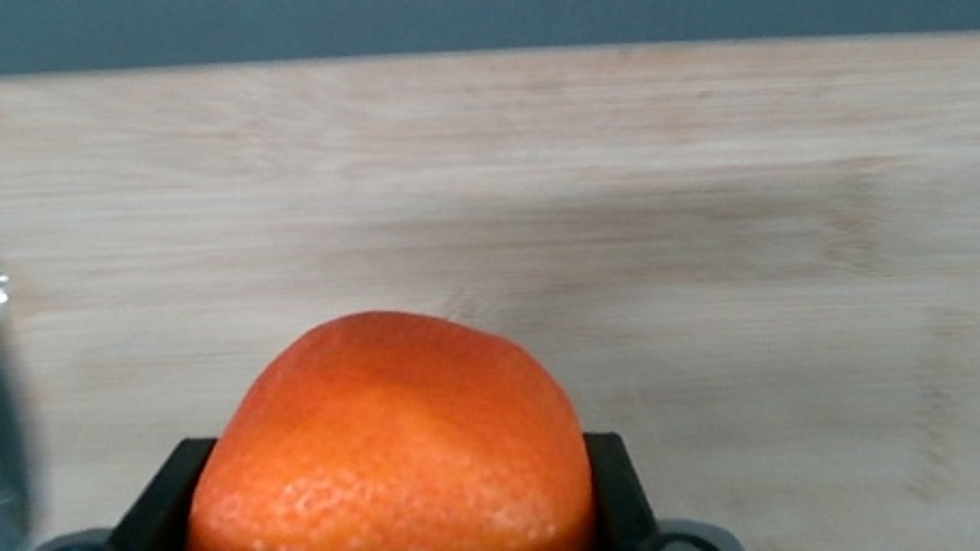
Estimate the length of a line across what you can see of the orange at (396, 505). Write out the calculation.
True size ≈ 5.9 cm
Endpoints: (193, 505), (592, 505)
Size in the image = 592 − 193 = 399 px
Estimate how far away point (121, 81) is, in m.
0.254
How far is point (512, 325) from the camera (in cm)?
26.7
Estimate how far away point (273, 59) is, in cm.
26.3
